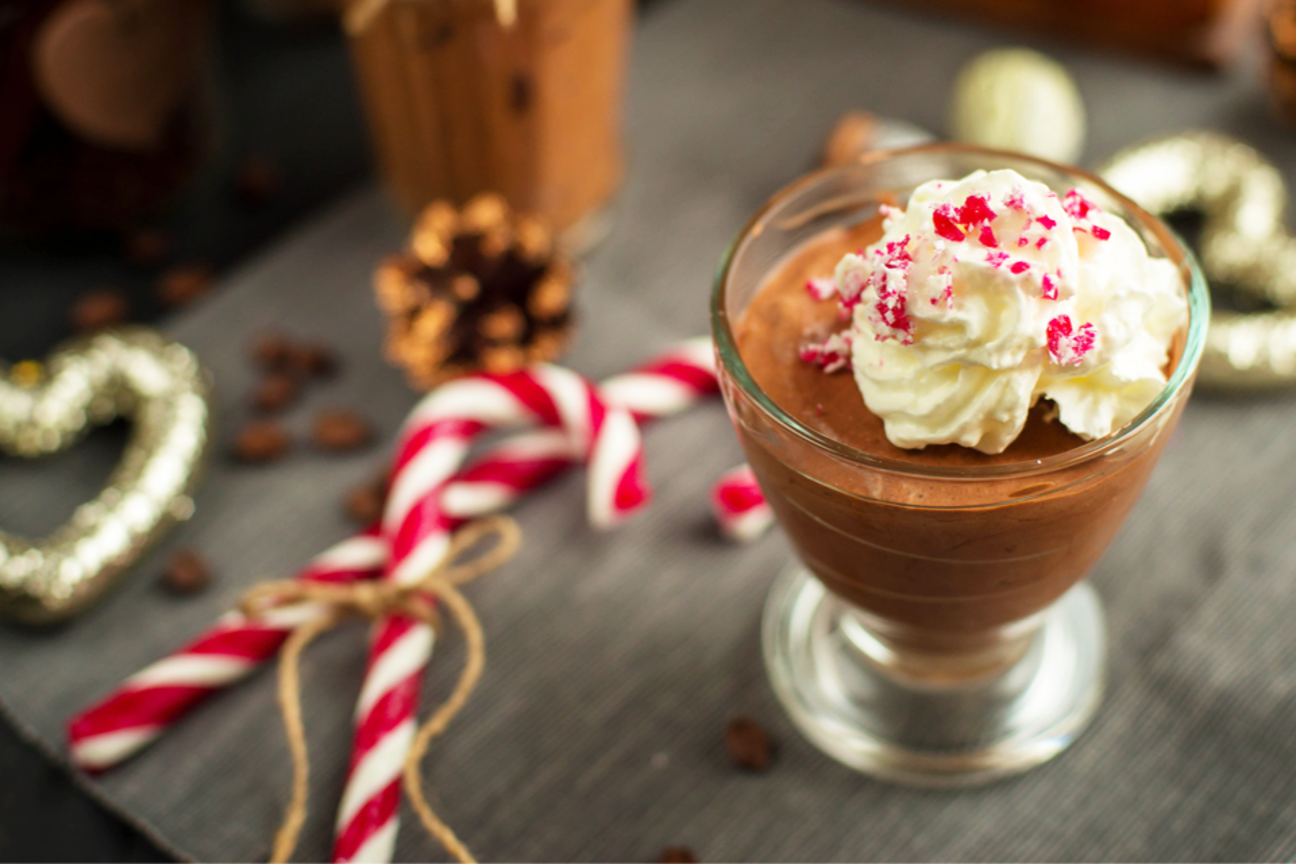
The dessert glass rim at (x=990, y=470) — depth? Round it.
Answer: Roughly 25 cm.
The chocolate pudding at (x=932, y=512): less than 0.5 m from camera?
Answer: yes
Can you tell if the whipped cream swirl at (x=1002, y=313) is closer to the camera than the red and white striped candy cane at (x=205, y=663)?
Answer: yes
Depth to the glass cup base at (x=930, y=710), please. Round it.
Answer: Depth: 33 cm.
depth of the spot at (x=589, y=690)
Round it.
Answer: About 33 cm from the camera.
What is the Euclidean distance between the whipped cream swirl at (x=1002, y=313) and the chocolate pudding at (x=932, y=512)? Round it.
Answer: I'd say 3 cm.
